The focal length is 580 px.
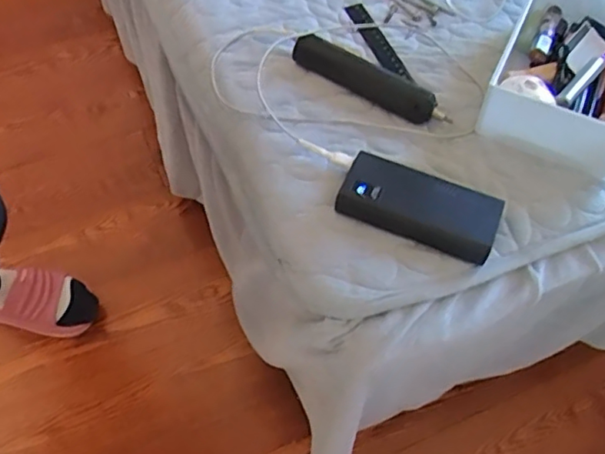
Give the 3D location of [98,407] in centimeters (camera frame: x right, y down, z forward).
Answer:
(-31.5, 27.8, 89.2)

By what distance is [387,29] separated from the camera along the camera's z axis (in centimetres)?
66.8

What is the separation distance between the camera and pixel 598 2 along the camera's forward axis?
0.67 metres

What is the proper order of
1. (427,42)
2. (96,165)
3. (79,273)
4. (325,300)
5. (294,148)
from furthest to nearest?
(96,165) > (79,273) > (427,42) > (294,148) > (325,300)

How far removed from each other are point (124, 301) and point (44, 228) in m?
0.19

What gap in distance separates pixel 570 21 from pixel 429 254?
0.37 m

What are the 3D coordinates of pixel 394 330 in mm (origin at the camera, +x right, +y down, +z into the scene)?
(79, 88, 491)

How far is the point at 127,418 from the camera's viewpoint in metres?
0.89

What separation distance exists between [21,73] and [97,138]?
0.22m

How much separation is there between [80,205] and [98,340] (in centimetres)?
26.7

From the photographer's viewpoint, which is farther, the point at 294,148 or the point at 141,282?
the point at 141,282

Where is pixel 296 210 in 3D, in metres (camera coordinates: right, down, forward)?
(-0.006, -0.015, 0.538)

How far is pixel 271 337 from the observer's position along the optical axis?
651 millimetres

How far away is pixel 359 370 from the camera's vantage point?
48.7cm

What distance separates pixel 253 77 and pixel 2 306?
0.57 metres

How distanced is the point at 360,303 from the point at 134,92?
2.810 ft

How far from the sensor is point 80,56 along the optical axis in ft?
3.92

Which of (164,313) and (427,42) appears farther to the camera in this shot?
(164,313)

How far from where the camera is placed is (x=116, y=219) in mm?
1047

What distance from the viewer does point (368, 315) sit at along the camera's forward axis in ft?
1.60

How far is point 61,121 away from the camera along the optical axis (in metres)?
1.13

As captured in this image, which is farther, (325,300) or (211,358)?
(211,358)

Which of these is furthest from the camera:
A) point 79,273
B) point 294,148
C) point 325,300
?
point 79,273
